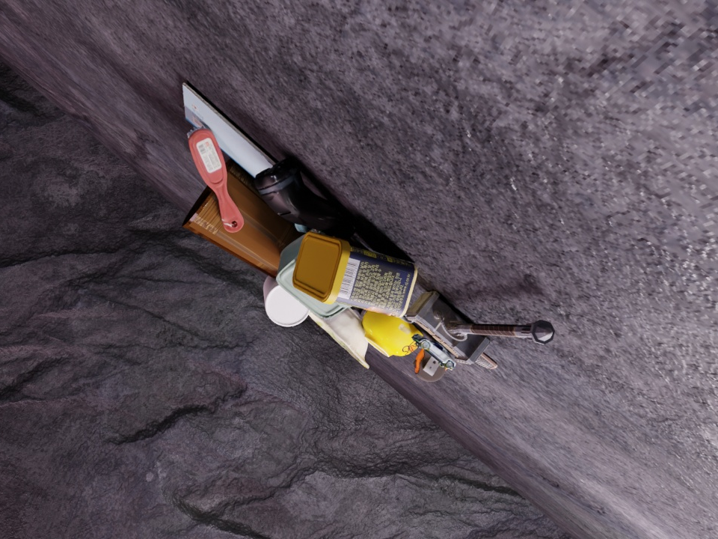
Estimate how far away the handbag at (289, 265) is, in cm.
104.2
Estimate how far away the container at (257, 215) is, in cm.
110.5
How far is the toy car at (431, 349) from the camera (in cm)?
116.2
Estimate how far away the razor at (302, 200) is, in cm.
83.0
